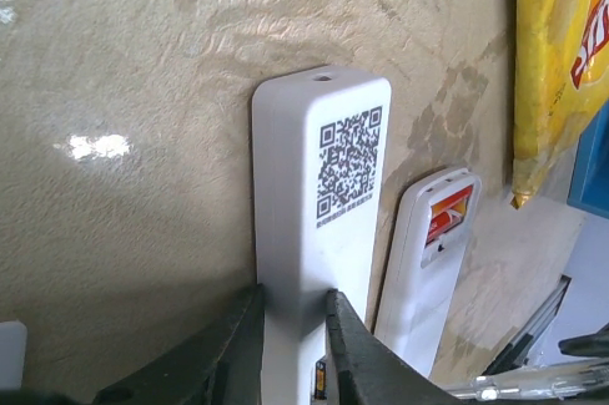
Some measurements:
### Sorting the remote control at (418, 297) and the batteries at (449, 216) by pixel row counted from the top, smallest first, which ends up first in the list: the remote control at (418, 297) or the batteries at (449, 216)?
the batteries

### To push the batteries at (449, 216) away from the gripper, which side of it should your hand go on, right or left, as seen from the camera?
left

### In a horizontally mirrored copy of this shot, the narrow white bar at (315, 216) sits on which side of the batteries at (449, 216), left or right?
right

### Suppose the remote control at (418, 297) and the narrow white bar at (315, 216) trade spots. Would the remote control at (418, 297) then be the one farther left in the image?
yes

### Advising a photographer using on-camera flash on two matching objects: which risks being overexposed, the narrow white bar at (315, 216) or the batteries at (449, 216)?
the narrow white bar

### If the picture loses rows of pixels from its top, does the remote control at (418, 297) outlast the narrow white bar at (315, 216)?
yes

